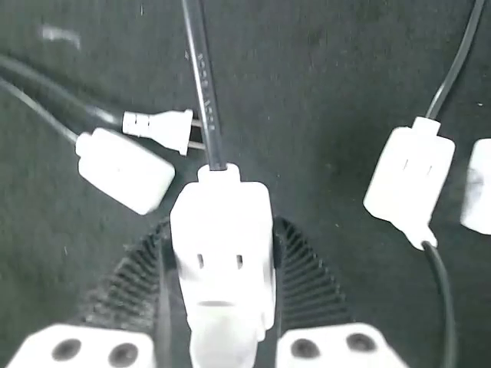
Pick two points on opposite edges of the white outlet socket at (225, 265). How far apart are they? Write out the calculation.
Real size ≈ 3.2 cm
Edges: (177, 268), (273, 264)
Size in the image = sqrt((273 - 177)^2 + (268 - 264)^2) = 96 px
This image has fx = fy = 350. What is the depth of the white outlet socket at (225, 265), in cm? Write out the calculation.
Distance from the camera = focal length * real size / size in the image = 350 * 3.2 / 96 = 11.7 cm
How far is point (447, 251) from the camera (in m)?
0.193
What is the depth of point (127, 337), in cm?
7.6
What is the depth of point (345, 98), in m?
0.187
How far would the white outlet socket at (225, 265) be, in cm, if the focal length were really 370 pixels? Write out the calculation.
Distance from the camera = focal length * real size / size in the image = 370 * 3.2 / 96 = 12.3 cm
